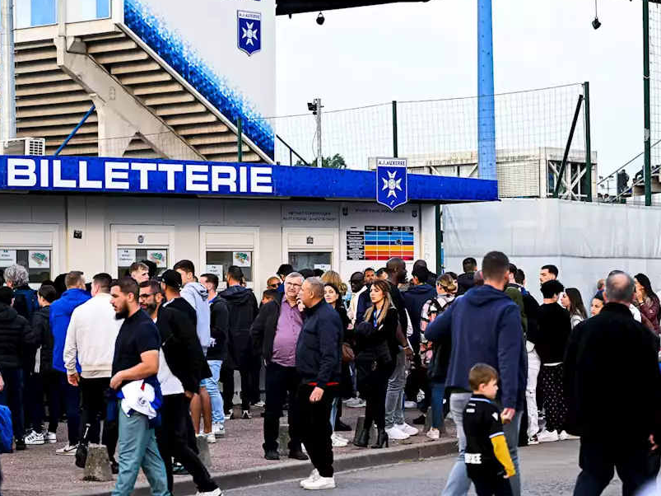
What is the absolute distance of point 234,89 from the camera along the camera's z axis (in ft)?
97.5

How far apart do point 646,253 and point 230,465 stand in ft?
47.6

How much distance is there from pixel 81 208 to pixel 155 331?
10416mm

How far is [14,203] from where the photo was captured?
19.6 metres

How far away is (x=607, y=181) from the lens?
31.4 meters

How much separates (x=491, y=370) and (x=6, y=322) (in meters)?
6.87

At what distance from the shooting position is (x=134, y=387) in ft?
32.4

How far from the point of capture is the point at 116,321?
1248 cm

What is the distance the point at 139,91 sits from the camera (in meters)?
29.1

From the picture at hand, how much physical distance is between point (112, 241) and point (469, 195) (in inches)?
255

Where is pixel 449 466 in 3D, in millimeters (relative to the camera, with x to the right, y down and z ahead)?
(1241, 2287, 13927)

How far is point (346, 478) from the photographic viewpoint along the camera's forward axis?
13161 mm

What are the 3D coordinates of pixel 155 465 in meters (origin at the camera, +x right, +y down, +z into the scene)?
(-1.34, 1.67, 10.19)

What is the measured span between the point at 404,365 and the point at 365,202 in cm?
714

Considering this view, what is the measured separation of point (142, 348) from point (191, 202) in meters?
11.2

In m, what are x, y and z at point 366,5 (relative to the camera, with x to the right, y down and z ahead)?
(1.07, -7.15, 39.40)

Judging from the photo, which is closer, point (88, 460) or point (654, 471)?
point (654, 471)

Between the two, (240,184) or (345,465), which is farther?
(240,184)

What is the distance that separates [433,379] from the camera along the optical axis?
13078mm

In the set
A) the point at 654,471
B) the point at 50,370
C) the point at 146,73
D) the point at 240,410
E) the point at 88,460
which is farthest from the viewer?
the point at 146,73

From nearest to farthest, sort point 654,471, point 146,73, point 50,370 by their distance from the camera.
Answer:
point 654,471 < point 50,370 < point 146,73

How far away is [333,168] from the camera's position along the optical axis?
71.2 feet

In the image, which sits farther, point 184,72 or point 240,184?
point 184,72
